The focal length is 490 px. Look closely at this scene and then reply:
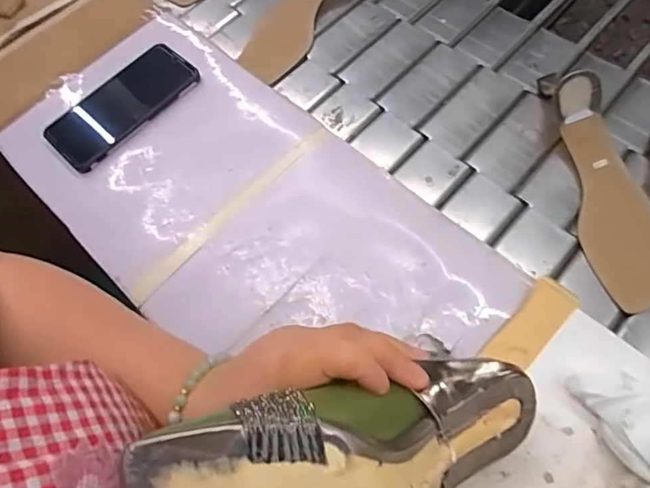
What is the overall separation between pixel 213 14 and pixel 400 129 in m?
0.318

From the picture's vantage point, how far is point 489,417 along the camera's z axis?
304 mm

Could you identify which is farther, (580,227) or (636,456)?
(580,227)

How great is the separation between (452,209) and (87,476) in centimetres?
37.6

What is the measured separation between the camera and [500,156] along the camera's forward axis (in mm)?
513

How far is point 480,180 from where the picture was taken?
505 millimetres

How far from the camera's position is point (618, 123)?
52.7cm

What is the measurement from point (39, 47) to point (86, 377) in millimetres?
517

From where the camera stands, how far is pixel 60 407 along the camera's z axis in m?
0.243

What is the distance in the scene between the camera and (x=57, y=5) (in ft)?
1.955

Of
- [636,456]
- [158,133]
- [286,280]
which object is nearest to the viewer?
[636,456]

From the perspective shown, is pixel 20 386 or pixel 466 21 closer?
pixel 20 386

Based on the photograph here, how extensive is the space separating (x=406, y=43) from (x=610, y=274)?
1.153 feet

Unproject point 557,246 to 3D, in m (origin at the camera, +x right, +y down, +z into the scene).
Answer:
(0.228, 0.000, 0.474)

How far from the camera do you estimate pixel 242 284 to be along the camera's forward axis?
0.455 metres

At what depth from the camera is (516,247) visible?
0.473 metres

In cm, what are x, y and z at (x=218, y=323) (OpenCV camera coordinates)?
(-9.4, 6.8, 45.4)

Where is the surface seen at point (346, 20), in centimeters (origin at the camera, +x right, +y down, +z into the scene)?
(2.9, -29.3, 61.1)

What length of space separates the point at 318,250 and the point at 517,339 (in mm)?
180

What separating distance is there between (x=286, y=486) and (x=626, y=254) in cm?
39.6

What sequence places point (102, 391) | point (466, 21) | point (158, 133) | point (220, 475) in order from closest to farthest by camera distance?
point (220, 475) → point (102, 391) → point (158, 133) → point (466, 21)

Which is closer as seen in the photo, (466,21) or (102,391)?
(102,391)

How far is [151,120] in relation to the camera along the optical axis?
52.4cm
